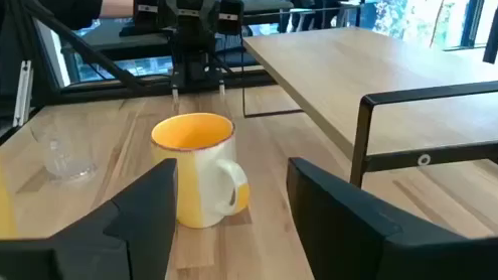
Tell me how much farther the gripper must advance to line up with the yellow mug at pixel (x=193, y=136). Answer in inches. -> about 9.7 in
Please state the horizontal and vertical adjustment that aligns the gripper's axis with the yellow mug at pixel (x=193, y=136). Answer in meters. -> left: 0.023 m / down: 0.099 m
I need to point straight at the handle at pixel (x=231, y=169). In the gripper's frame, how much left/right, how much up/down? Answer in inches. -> right: 0.5 in / down: 3.7 in
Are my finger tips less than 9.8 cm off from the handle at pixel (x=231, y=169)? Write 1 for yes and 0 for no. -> 0
